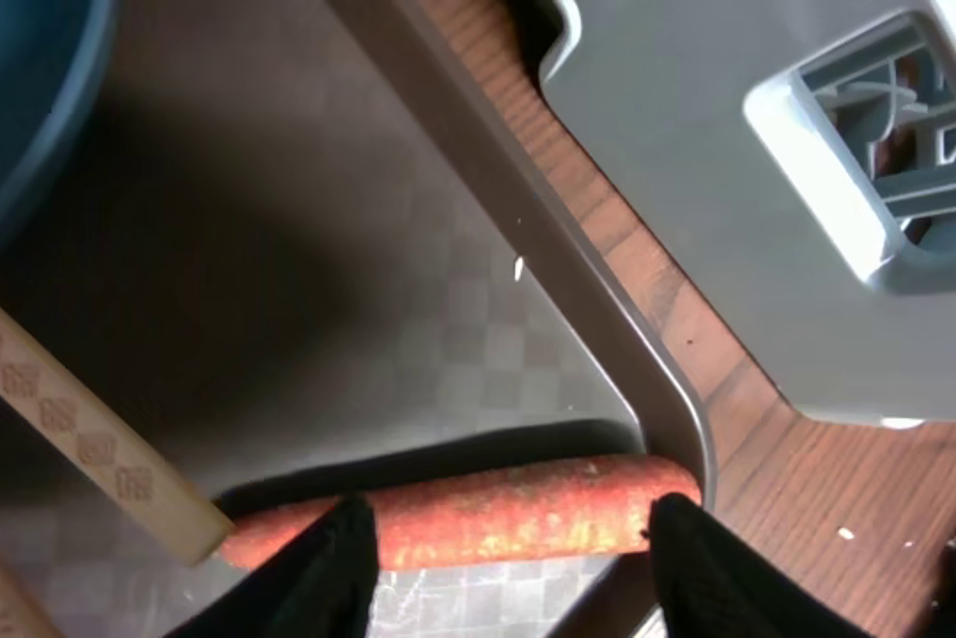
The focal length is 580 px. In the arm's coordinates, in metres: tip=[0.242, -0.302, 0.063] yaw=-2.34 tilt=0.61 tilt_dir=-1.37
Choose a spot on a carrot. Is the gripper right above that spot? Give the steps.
Carrot: pixel (558, 507)
Spot straight below the gripper: (414, 449)
Gap right in the picture ≈ 0.032 m
Gap up in the picture ≈ -0.012 m
Picture right, in the arm's axes = (cos(yaw), sin(yaw)) = (cos(-2.34), sin(-2.34)) = (-0.696, -0.718)
Picture up, in the arm's axes = (-sin(yaw), cos(yaw)) = (0.718, -0.696)
Move = gap right * picture right + gap up * picture up = 0.032 * (-0.696, -0.718) + (-0.012) * (0.718, -0.696) = (-0.031, -0.015) m
Target = tip + move = (0.242, -0.302) + (-0.031, -0.015) = (0.211, -0.317) m
Length of the move = sqrt((-0.031)^2 + (-0.015)^2) = 0.034 m
Lined up (within 0.02 m)? 0.034 >= 0.02, so no
